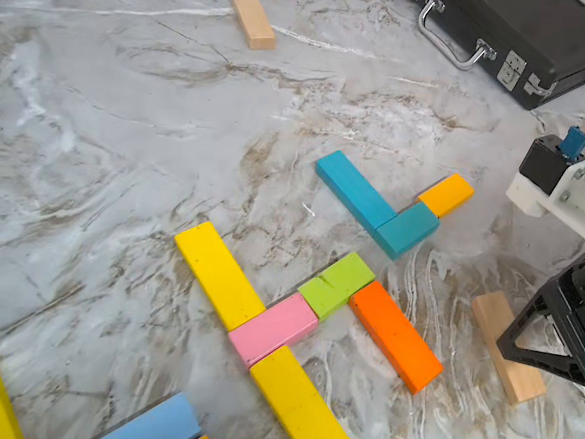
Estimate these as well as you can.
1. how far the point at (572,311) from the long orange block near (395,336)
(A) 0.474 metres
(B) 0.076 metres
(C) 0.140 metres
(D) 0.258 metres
(C) 0.140 metres
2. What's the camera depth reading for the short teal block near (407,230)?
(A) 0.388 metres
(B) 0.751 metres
(A) 0.388 metres
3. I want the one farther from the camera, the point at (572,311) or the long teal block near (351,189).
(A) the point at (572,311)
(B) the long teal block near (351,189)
(B) the long teal block near (351,189)
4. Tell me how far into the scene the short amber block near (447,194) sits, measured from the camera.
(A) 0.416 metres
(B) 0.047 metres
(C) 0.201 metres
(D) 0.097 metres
(A) 0.416 metres
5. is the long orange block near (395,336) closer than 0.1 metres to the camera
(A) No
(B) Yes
(A) No
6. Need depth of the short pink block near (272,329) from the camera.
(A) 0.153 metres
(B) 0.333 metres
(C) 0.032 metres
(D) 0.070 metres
(B) 0.333 metres
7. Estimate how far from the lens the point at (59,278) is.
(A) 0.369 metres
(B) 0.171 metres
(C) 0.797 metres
(A) 0.369 metres
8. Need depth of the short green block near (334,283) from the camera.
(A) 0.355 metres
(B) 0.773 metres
(A) 0.355 metres
